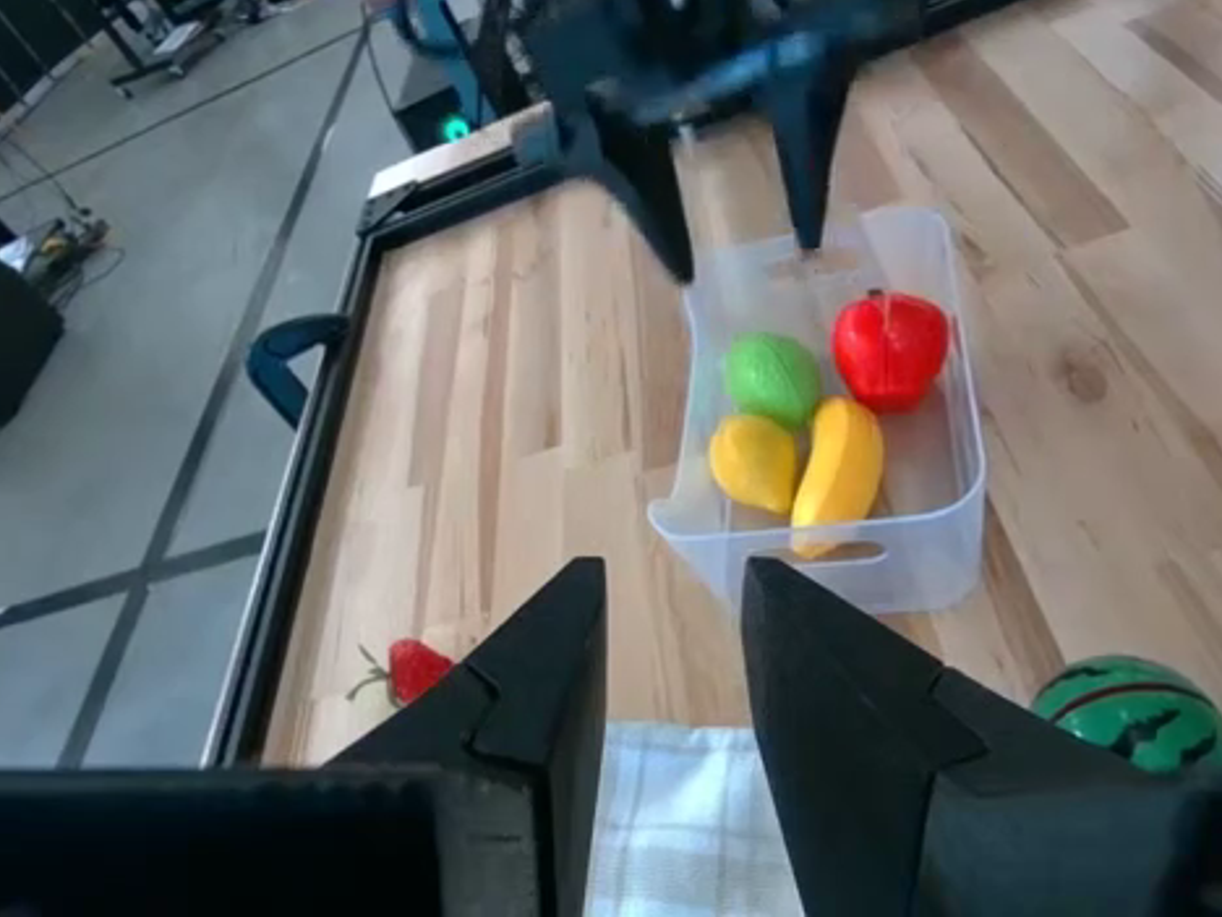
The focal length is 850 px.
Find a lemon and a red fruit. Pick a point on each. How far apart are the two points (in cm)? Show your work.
Lemon: pixel (753, 450), depth ≈ 42.5 cm
Red fruit: pixel (894, 325), depth ≈ 40.8 cm
Gap across the image ≈ 8.9 cm
Depth gap = 42.5 − 40.8 = 1.7 cm
Distance = √(gap across the image² + depth gap²) = √(8.9² + 1.7²) = 9.1 cm
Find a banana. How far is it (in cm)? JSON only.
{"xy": [847, 450], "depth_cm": 40.1}
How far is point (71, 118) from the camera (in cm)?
576.9
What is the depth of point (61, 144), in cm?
555.9
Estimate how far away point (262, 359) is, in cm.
71.8
